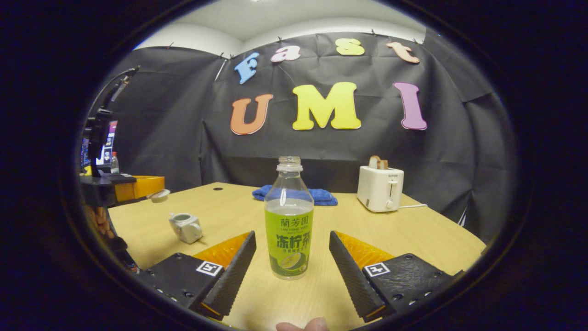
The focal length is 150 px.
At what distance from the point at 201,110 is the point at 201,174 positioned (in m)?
0.620

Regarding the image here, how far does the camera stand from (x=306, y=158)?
2.385ft

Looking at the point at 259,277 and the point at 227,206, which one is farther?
the point at 227,206

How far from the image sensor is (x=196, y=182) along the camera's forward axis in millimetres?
944

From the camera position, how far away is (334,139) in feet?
2.225

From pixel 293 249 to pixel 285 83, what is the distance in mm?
951

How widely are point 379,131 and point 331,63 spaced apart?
1.885 feet

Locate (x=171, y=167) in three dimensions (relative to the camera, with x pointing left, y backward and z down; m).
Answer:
(0.848, -0.738, -0.017)

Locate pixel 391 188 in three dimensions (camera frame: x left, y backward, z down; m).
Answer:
(-0.315, -0.403, 0.070)

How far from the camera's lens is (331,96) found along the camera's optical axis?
2.206ft

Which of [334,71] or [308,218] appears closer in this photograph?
[308,218]

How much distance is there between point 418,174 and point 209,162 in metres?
1.331

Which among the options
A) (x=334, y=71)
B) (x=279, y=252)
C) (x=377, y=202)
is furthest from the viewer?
(x=334, y=71)

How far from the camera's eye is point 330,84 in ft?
2.209

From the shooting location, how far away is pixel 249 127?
859 millimetres

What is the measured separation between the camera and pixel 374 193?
1.451 feet

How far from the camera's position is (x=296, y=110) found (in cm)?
74.6

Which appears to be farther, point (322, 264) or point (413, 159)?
point (413, 159)

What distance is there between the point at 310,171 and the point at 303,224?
0.581 metres

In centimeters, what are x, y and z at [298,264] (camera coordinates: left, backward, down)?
(-0.4, -16.3, 14.8)

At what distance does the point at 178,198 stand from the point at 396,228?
87.9 centimetres

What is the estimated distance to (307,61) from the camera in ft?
2.341

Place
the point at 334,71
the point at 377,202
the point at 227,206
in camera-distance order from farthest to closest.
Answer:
the point at 334,71 > the point at 227,206 > the point at 377,202
